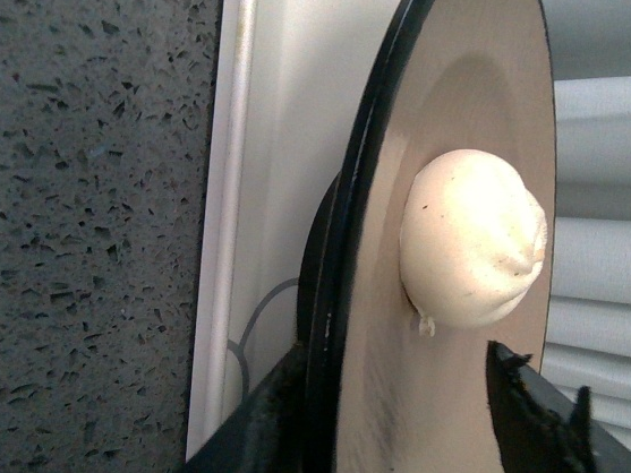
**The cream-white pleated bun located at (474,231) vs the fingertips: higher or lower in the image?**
higher

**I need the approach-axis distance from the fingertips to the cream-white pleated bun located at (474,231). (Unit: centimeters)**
3.8 centimeters

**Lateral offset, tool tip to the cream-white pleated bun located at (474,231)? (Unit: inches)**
1.0 inches to the right

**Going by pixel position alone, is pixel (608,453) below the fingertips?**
yes

